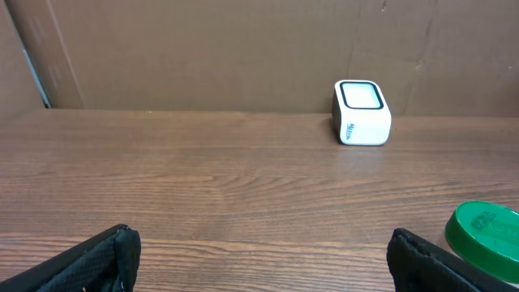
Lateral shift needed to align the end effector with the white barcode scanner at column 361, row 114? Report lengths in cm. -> right 18.0 centimetres
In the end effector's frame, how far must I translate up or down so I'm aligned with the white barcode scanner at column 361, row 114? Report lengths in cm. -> down 8.3 centimetres
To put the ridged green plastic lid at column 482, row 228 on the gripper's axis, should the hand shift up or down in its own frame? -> down
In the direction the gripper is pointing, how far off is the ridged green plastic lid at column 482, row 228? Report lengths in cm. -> 9.2 centimetres
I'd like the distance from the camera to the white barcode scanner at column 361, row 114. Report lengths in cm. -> 47.0 centimetres
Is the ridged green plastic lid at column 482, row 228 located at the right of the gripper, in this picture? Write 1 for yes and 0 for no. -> 1
